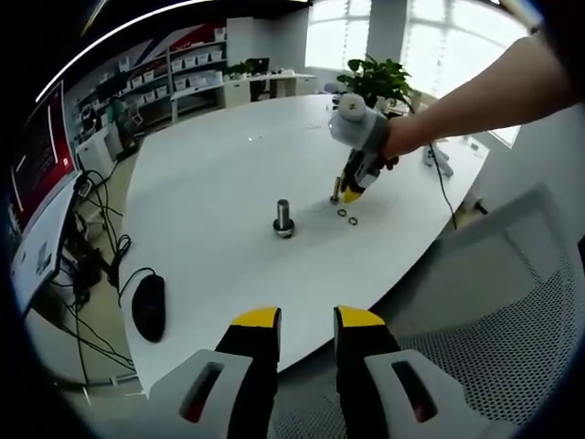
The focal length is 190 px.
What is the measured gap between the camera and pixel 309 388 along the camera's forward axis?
0.177 metres

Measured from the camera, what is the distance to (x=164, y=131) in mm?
753

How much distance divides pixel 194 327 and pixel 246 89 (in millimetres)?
3171

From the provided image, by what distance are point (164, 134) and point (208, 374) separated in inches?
42.05

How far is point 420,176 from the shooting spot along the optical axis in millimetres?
501

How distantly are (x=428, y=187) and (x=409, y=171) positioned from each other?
0.079 meters

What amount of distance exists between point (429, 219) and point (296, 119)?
660 millimetres

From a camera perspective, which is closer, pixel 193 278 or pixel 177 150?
pixel 193 278

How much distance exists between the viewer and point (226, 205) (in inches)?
14.94

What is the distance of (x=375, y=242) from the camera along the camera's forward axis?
1.087 feet

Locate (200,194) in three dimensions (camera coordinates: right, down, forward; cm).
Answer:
(-24.0, -6.5, 40.2)

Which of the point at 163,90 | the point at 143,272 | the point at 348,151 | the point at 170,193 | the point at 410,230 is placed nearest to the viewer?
the point at 143,272

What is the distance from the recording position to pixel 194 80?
3.340 metres

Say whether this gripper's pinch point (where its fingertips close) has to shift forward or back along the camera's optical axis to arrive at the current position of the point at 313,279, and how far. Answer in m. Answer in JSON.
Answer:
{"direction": "forward", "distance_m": 0.157}

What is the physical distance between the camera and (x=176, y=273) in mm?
268

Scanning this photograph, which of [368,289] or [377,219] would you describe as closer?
[368,289]

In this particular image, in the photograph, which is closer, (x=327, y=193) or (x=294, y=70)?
(x=327, y=193)

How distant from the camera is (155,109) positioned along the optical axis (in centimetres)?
321.4

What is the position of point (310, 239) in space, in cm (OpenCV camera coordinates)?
(1.1, 2.8, 33.1)

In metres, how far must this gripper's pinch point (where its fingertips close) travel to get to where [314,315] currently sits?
0.143

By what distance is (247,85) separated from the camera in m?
2.343

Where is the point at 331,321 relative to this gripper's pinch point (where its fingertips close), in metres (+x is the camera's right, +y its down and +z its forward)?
(0.040, 0.084, 0.114)

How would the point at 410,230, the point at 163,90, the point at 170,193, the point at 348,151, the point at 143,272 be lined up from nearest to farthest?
the point at 143,272, the point at 410,230, the point at 170,193, the point at 348,151, the point at 163,90

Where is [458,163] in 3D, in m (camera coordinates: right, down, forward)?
(0.696, -0.267, 0.639)

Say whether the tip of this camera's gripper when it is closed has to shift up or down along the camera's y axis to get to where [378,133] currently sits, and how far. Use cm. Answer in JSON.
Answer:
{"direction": "up", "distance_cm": 17.8}
